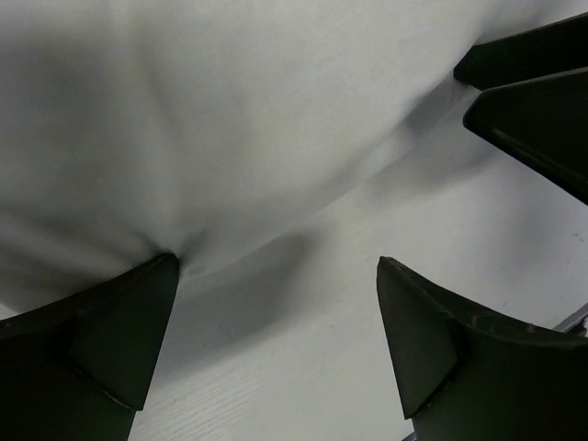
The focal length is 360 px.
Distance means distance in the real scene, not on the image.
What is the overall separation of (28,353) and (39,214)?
7.4 centimetres

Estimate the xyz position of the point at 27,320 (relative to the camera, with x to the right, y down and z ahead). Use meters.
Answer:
(-0.059, 0.022, 0.081)

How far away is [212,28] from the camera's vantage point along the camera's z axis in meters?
0.13

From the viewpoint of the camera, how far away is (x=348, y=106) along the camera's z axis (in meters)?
0.17

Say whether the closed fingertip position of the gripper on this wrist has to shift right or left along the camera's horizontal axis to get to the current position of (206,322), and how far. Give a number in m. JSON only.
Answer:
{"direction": "left", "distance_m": 0.034}

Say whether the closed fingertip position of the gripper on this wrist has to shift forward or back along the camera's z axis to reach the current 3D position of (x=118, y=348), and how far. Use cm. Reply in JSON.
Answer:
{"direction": "back", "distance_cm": 4.8}

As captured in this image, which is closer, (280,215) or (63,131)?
(63,131)

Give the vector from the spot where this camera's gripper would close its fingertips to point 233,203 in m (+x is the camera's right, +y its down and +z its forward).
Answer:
(-0.018, -0.026, 0.009)

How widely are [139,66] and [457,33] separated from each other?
0.15m

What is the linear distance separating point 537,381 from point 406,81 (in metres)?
0.16

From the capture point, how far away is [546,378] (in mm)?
52

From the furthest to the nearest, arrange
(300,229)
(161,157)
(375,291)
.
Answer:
1. (375,291)
2. (300,229)
3. (161,157)

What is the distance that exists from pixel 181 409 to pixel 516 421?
0.574 feet

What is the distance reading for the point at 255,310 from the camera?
19.0 cm

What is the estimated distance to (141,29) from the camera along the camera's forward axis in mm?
117

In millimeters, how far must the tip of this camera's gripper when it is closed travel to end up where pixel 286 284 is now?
46

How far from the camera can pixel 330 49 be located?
151mm

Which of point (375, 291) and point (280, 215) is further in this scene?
point (375, 291)

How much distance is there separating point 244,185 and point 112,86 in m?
0.06

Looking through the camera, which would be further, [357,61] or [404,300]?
[357,61]

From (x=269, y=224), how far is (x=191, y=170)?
4.7 centimetres

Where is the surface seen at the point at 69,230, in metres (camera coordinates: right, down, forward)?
(-0.080, 0.002, 0.131)

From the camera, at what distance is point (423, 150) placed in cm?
20.2

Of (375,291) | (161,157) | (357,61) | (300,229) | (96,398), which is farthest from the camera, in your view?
(375,291)

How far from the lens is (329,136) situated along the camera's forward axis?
0.552ft

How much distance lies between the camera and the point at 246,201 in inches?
6.35

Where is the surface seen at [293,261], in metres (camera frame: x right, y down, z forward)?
(0.003, 0.019, 0.189)
